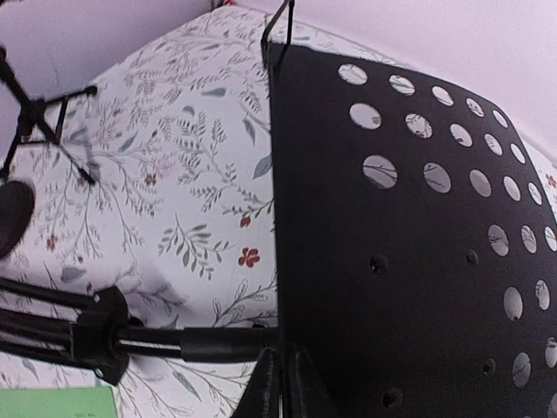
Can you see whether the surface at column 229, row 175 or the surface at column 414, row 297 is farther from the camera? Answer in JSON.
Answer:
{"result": "surface at column 229, row 175"}
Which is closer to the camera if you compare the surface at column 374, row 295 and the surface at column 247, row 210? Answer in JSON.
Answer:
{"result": "surface at column 374, row 295"}
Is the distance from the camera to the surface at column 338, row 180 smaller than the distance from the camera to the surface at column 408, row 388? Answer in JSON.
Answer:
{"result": false}
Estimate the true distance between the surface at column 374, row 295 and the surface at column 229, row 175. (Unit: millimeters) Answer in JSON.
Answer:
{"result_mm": 184}
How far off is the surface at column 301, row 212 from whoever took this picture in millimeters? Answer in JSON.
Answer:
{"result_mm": 130}
